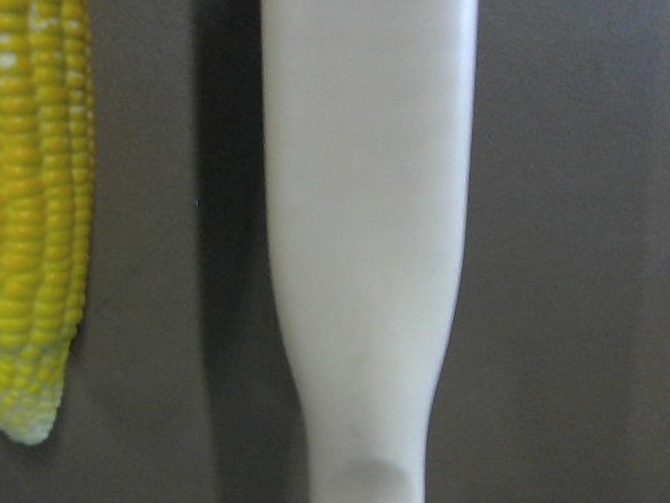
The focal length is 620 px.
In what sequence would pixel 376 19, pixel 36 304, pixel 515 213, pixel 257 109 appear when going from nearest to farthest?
1. pixel 376 19
2. pixel 36 304
3. pixel 257 109
4. pixel 515 213

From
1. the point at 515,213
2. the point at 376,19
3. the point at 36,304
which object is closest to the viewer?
the point at 376,19

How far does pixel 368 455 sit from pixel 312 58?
0.069 metres

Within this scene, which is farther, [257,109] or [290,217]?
[257,109]

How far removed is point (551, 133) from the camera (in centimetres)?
20.3

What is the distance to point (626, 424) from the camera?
23.6 cm

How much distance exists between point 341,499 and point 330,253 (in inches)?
1.78

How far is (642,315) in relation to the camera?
0.226 m

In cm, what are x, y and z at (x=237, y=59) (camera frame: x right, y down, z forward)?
(-2.9, -5.7, 17.9)

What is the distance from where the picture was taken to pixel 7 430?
17.0 cm

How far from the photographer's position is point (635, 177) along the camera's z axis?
0.212 metres

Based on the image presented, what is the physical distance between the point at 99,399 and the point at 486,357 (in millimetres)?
130

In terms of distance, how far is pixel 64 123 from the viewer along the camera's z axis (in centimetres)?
14.5

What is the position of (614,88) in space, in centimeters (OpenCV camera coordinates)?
(9.0, -5.3, 20.3)

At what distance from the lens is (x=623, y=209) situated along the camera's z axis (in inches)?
8.44

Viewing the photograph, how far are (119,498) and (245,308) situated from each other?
0.258 feet

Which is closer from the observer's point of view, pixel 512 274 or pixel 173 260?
pixel 173 260

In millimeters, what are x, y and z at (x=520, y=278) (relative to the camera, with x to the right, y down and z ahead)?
(63, 9, 214)

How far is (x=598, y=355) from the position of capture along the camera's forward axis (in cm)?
22.7

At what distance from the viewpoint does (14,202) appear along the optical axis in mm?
141

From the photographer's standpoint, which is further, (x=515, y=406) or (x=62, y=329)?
(x=515, y=406)

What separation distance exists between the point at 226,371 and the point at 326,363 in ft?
0.334

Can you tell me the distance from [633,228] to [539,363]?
56mm
